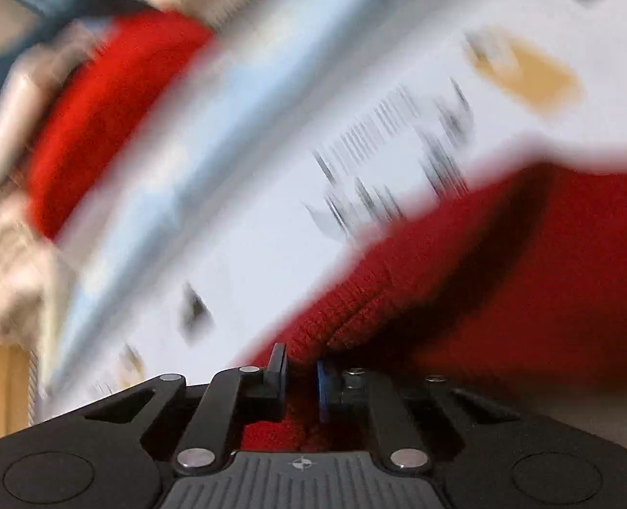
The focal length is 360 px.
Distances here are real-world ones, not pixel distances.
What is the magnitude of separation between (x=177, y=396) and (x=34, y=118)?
0.84 meters

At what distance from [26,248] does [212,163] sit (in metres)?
0.64

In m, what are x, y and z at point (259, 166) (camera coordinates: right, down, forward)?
(-0.068, -0.111, 0.448)

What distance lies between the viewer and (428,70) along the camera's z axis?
321mm

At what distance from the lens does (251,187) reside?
44.3 centimetres

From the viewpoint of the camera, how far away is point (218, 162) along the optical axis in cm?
52.0

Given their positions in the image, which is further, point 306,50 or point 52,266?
point 52,266

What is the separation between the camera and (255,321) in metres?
0.35

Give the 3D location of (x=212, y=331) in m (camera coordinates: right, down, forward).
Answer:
(-0.115, 0.087, 0.394)

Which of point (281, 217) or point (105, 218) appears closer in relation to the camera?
point (281, 217)

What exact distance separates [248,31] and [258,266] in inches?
18.41

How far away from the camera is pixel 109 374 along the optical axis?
54.5cm

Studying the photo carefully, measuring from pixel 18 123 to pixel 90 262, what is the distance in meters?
0.38

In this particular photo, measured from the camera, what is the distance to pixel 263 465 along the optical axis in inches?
2.15

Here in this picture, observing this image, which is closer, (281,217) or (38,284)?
(281,217)

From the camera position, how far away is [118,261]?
630 mm

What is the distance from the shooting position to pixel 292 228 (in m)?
0.37
